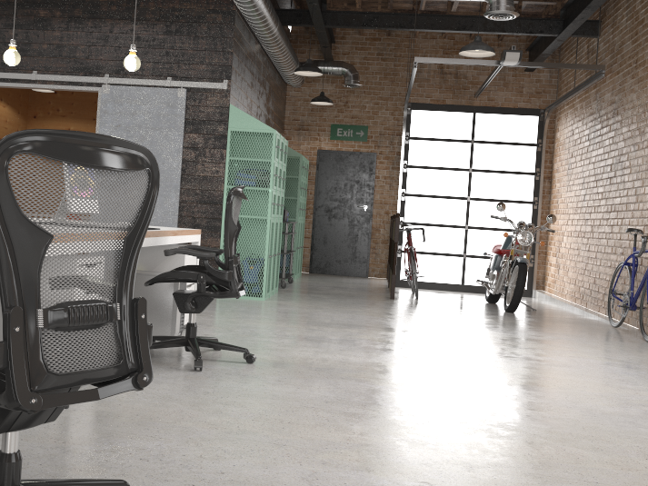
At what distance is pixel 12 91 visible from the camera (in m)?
13.3

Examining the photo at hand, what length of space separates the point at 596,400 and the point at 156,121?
567 cm

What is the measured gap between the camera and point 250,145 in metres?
8.99

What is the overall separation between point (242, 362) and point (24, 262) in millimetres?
3131

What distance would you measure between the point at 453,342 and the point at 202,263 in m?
3.24

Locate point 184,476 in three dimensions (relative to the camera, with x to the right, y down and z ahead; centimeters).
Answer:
(-48, 80, 275)

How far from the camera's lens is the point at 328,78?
44.5 ft

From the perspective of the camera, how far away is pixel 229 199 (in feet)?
15.2

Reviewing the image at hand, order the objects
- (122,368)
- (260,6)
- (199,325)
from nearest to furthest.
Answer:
1. (122,368)
2. (199,325)
3. (260,6)

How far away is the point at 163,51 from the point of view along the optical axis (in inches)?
341

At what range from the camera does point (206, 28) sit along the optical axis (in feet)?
28.3

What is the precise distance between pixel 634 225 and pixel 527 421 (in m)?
5.61

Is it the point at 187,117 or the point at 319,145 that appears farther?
the point at 319,145

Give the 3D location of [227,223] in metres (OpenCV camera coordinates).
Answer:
(-0.56, -0.12, 4.66)

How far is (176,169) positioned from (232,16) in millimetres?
1757

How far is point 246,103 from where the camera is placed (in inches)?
382

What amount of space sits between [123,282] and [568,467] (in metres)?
2.00

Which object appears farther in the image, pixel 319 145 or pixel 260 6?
pixel 319 145

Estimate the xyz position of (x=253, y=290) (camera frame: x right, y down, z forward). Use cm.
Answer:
(-77, 51, 876)

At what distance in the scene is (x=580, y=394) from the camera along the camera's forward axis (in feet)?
15.7

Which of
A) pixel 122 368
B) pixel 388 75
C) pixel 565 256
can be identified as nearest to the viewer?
pixel 122 368

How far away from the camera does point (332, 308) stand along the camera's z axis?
8.40 metres
